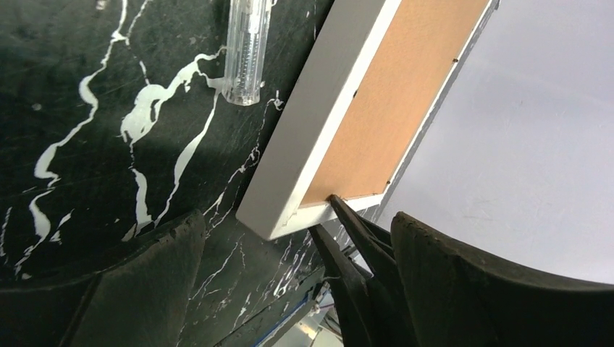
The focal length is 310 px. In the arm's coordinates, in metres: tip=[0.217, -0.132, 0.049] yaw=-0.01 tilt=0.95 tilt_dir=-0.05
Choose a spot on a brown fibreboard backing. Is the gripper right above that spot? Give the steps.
Brown fibreboard backing: at (389, 128)
Going straight down, the gripper lands at: (237, 176)
Offset right in the image ~ 0.172 m
Offset up in the image ~ -0.084 m (measured in the arm's xy plane; from this camera angle, the point appears above the landing spot)
Image right, in the arm's axes = (cos(yaw), sin(yaw)) = (cos(-0.01), sin(-0.01)) = (1.000, -0.010)
Image up, in the arm's axes = (-sin(yaw), cos(yaw)) = (0.010, 1.000)
Move = offset right * image right + offset up * image up = 0.172 * (1.000, -0.010) + (-0.084) * (0.010, 1.000) = (0.171, -0.086) m
Target = tip + move = (0.217, -0.132) + (0.171, -0.086) = (0.388, -0.218) m
Distance to move = sqrt(0.171**2 + (-0.086)**2) = 0.191 m
Lined up (within 0.02 m)? 0.191 >= 0.02, so no
